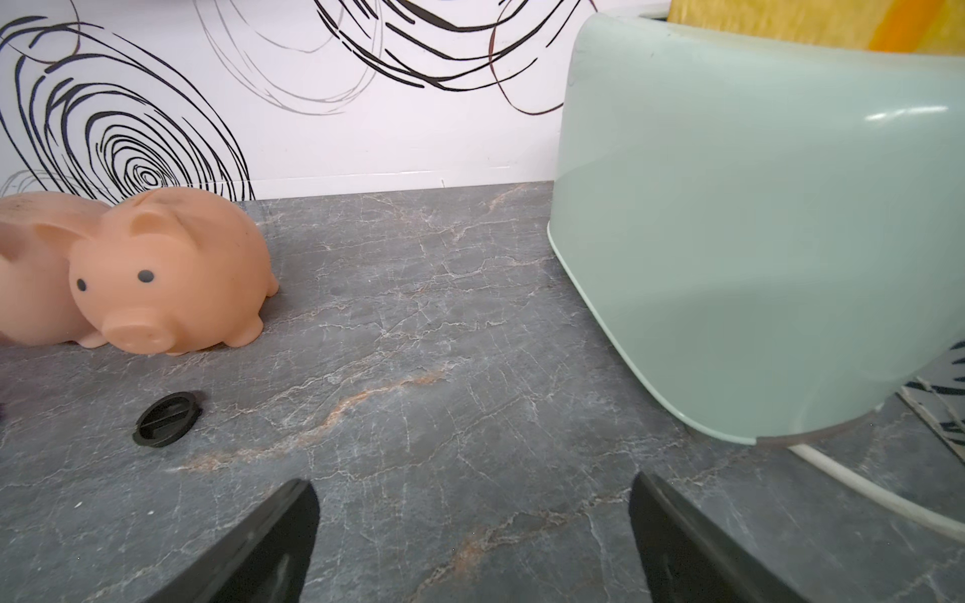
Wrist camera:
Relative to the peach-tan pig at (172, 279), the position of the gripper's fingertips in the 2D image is lower.
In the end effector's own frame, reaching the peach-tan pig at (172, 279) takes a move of 18.9 cm left, 0.7 cm up and 12.6 cm forward.
